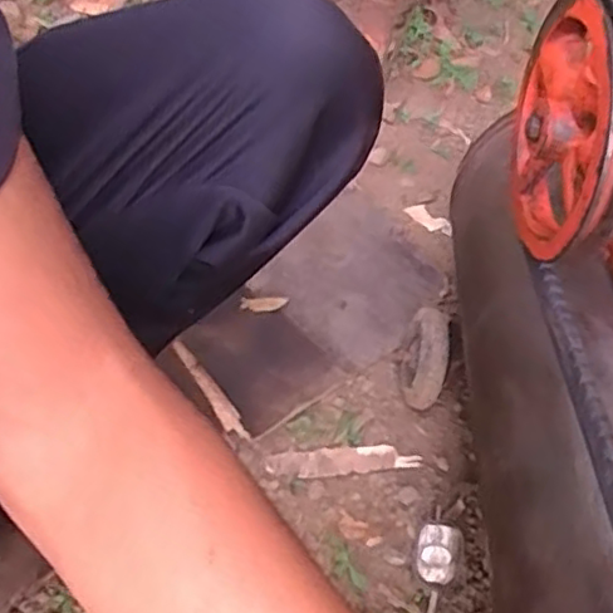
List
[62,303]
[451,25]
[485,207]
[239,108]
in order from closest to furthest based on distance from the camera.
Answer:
1. [62,303]
2. [239,108]
3. [485,207]
4. [451,25]

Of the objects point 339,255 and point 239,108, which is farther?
point 339,255

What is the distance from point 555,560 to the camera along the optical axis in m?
0.406

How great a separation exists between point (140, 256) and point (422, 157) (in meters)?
0.588

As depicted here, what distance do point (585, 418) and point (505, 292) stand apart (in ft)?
0.641

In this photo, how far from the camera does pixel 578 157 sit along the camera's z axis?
394 mm

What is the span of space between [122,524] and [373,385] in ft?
1.567

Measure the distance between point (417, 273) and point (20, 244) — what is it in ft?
1.926

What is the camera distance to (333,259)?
32.10 inches

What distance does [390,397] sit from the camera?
2.382 ft

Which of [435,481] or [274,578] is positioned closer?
[274,578]

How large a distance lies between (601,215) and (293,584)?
23.1 centimetres

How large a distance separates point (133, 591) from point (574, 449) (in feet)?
0.861

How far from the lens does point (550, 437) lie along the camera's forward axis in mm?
439

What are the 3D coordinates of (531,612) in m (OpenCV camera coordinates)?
(0.125, 0.168, 0.413)

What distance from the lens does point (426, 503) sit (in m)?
0.662

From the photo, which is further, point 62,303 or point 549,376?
point 549,376

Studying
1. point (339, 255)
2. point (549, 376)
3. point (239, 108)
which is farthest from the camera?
point (339, 255)

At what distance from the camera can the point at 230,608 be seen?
0.265 meters

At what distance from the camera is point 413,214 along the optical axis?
861mm

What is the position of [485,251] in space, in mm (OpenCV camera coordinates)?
(141, -43, 573)

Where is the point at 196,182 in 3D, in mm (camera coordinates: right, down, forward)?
(-56, -64, 380)

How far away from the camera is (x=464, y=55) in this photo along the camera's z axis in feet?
3.324
